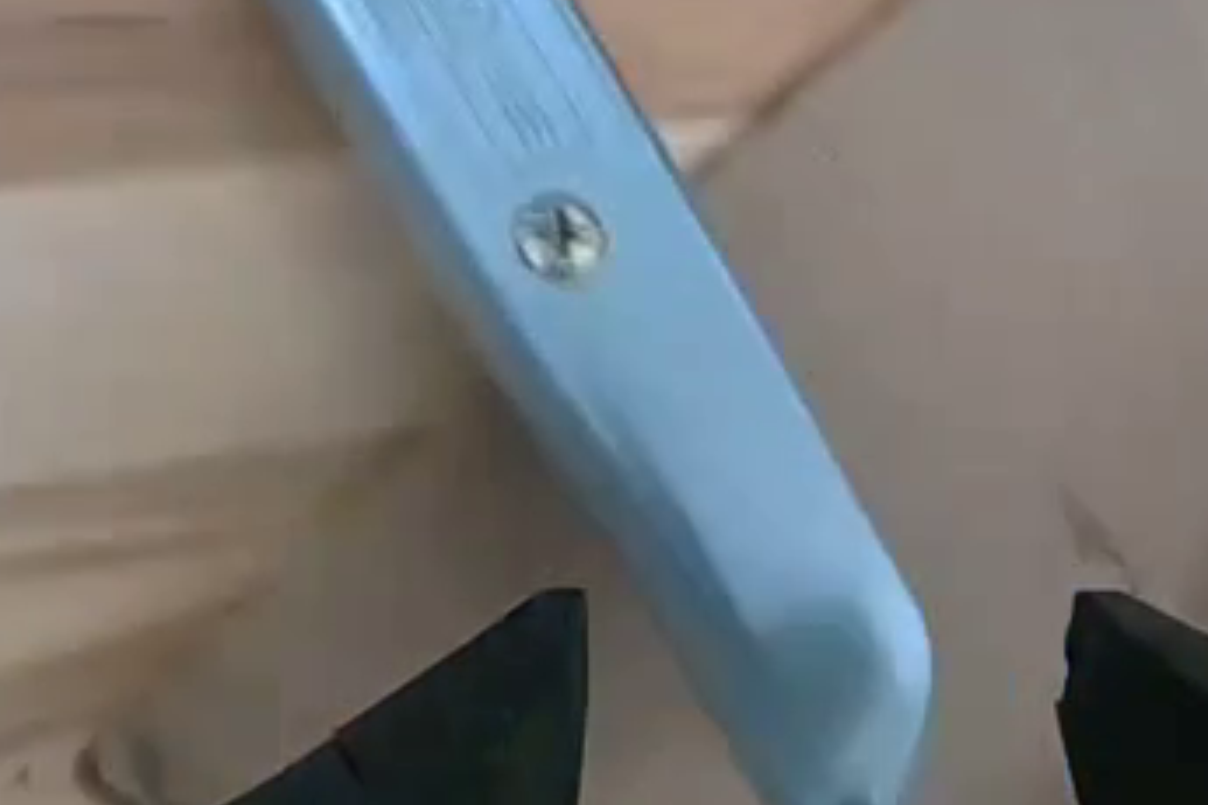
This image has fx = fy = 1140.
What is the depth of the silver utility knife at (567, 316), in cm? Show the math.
True size ≈ 2.8 cm
Endpoints: (490, 363), (704, 235)
Size in the image = √((704 - 490)² + (363 - 235)²) = 249 px
Distance = focal length · true size / size in the image = 1140 · 2.8 / 249 = 12.8 cm
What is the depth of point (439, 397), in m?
0.151
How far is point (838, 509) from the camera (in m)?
0.128
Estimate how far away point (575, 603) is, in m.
0.100
